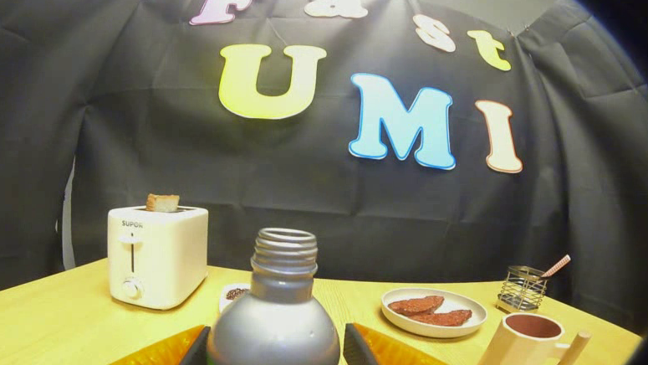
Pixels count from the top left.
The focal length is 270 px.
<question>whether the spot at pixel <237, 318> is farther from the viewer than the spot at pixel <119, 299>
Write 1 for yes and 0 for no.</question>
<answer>0</answer>
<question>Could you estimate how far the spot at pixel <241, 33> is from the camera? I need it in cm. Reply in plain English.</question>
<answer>It's 77.1cm away.</answer>
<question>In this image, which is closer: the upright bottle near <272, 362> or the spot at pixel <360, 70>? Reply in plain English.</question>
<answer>Closer: the upright bottle near <272, 362></answer>
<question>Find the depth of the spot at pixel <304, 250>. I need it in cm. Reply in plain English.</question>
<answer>It's about 10.7cm away.</answer>
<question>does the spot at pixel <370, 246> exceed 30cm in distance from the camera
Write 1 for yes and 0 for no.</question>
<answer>1</answer>
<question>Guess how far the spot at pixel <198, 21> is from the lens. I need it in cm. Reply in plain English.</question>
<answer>Close to 76.4cm.</answer>
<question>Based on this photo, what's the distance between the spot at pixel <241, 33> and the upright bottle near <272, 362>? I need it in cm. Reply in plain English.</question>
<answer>Roughly 98.6cm.</answer>
